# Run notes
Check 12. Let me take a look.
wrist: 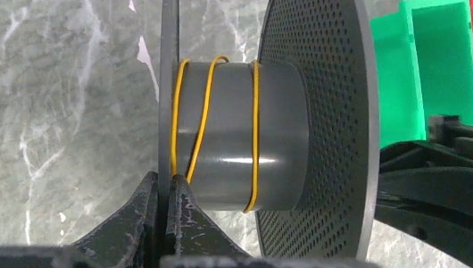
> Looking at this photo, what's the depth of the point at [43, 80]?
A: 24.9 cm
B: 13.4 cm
A
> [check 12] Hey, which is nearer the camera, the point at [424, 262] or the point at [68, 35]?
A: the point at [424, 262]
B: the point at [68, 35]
B
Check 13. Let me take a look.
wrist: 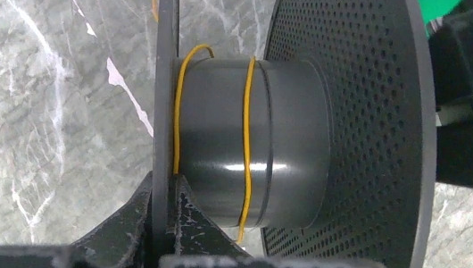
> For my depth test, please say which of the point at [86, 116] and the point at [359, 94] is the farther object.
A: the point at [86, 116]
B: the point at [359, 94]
A
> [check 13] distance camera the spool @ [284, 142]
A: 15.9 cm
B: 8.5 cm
A
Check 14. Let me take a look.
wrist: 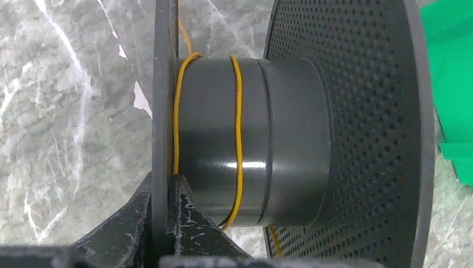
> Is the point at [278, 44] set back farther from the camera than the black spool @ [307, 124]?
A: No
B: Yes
B
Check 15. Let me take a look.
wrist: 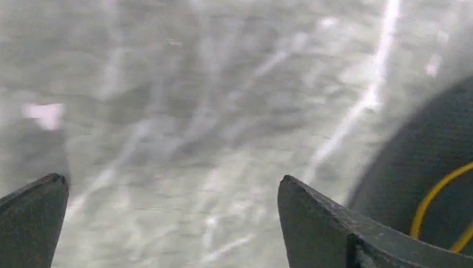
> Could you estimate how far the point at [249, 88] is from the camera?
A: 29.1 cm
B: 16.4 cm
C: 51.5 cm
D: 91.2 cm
B
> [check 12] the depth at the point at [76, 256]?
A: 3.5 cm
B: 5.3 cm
A
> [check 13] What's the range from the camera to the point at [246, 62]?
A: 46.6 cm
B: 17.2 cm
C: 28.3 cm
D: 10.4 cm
B
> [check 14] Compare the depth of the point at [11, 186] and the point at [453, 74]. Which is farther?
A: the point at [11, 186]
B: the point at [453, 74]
B
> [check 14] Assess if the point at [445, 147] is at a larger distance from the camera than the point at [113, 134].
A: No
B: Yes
B
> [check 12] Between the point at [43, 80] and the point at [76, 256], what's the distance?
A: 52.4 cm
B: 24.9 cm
B
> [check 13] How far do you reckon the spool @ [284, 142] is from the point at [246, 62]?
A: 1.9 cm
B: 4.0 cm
B
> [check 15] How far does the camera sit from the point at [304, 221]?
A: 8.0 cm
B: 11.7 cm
B
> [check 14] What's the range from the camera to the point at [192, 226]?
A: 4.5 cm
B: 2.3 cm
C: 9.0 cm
C
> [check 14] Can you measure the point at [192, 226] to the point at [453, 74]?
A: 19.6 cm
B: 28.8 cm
B
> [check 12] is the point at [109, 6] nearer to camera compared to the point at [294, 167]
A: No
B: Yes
A
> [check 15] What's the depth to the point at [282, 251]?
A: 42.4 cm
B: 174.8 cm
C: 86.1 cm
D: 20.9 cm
D
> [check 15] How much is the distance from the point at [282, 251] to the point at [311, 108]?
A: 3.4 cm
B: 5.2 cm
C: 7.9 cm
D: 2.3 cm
C
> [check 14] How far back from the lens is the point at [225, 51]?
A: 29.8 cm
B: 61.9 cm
A
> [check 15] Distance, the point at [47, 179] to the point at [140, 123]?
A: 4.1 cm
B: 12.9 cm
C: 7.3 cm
A
